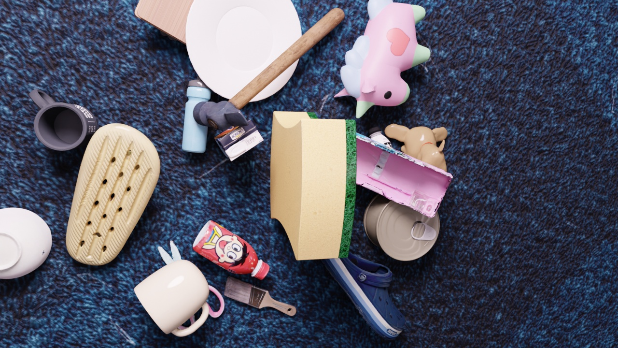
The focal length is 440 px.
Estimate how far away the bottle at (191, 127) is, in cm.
75.3
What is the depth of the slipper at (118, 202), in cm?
72.3
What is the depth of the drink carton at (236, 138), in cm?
73.0
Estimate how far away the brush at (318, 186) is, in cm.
70.5
